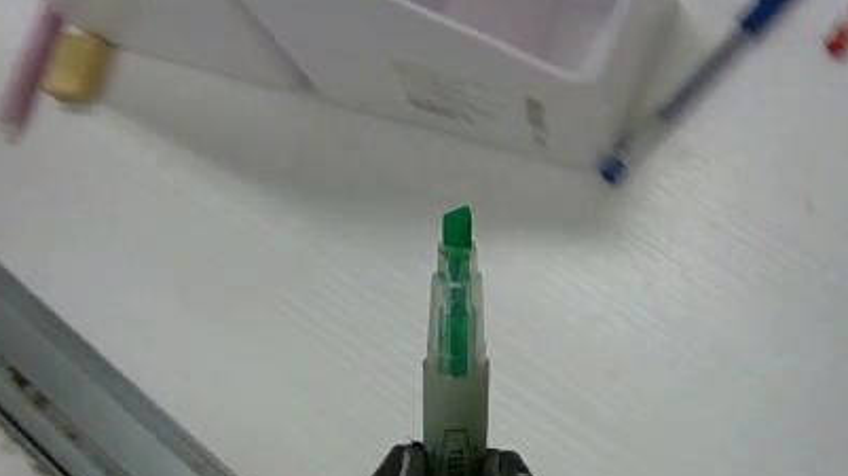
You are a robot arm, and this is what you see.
From where this photo was taken, how far away is the yellow marker seen at x=77, y=68 (centimeters)? No need to be exact.
=> Around 41 cm
the depth at the green marker seen at x=457, y=362 (centimeters)? No need to be exact.
=> Around 13 cm
Can you estimate how wide the yellow marker seen at x=77, y=68 actually is (centimeters)? No need to be exact.
=> Around 3 cm
